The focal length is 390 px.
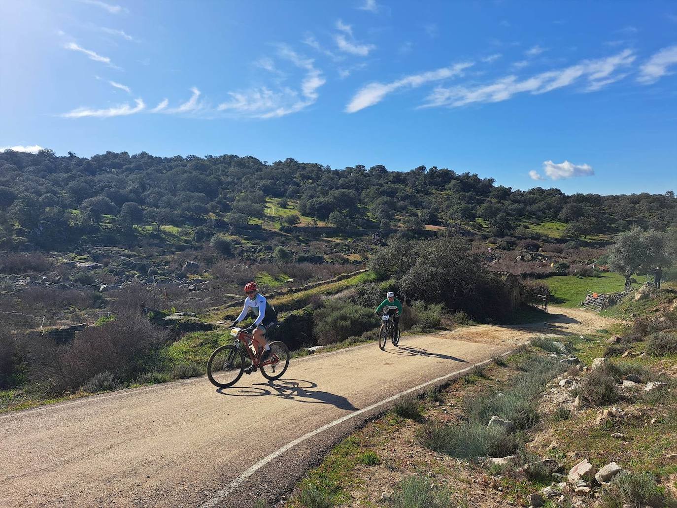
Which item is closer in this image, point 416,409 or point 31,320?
point 416,409

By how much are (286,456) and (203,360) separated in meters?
6.76

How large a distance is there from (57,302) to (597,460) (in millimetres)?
33513

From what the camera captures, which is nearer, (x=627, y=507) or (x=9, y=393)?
(x=627, y=507)

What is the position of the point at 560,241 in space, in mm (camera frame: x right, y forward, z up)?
(40689, 71312, 2348)

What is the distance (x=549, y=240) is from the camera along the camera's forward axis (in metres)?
71.6

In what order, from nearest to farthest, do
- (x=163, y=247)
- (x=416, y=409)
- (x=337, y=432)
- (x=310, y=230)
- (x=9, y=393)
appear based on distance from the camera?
(x=337, y=432), (x=416, y=409), (x=9, y=393), (x=163, y=247), (x=310, y=230)

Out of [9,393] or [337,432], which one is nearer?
[337,432]

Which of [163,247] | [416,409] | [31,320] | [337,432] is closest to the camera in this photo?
[337,432]

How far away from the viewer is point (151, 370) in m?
9.75

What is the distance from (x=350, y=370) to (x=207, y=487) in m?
5.37

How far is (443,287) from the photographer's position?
21.1 metres

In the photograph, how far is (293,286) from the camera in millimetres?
37125

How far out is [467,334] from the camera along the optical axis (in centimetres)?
1578

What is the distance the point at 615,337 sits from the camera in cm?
1289

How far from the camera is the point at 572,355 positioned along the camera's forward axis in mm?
11898

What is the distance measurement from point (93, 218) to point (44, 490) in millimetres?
71227

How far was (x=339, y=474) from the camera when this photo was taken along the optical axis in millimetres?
4867

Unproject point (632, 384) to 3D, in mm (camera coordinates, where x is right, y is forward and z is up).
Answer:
(5324, 7047, -2356)

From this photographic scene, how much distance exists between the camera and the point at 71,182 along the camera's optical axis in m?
78.8

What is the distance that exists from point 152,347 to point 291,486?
31.7ft

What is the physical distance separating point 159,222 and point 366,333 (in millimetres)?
65027

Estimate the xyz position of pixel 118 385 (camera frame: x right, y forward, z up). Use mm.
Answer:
(-4537, 8023, -2713)
